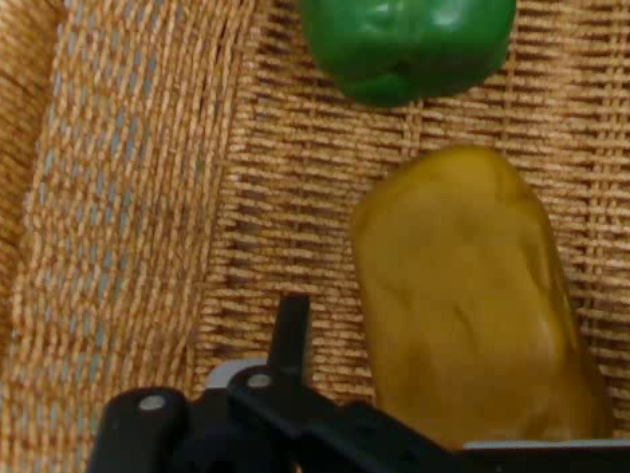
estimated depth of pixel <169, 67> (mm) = 239
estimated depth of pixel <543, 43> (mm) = 234
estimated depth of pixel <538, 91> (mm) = 232
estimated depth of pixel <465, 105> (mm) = 236
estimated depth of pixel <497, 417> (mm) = 180
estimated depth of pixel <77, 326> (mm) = 223
